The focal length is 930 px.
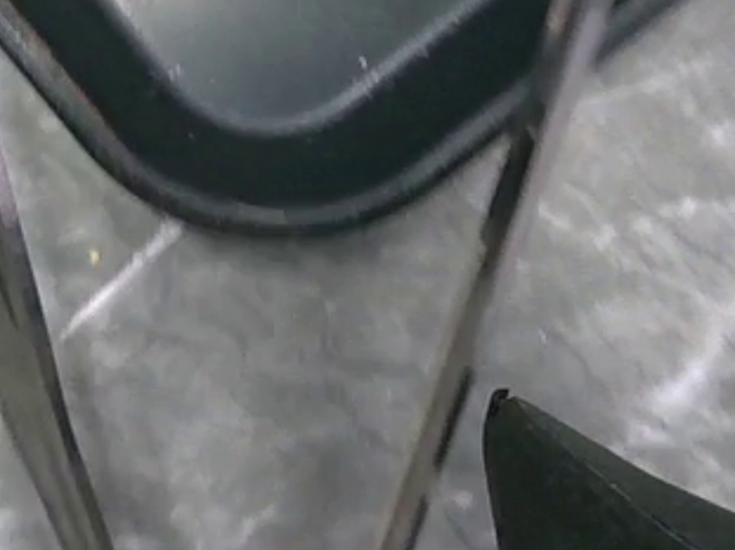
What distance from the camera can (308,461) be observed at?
180 millimetres

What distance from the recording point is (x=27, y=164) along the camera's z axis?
0.157m

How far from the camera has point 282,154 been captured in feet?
0.532

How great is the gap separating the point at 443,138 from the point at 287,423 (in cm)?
6.3

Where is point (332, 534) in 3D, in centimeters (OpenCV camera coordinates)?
(-0.7, 5.2, 18.5)

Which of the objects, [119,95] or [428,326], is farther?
[428,326]

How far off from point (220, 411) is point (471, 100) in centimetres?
7.3

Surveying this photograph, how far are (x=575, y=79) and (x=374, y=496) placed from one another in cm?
8.7

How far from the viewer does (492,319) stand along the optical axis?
7.14 inches

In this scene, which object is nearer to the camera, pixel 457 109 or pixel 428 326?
pixel 457 109

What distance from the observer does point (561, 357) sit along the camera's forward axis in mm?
186

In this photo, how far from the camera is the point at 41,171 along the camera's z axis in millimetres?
158

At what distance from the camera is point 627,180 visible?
0.180 metres

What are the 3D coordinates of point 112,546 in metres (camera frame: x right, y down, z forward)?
(-0.050, 0.053, 0.176)

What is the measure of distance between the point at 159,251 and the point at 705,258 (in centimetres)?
10.4

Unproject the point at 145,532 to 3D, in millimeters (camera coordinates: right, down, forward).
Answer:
(-44, 51, 177)

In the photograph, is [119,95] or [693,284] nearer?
[119,95]

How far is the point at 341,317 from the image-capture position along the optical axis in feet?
0.575

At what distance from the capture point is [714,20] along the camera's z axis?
0.580 feet

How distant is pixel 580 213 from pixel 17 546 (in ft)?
0.410

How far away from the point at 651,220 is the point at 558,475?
8.1 centimetres
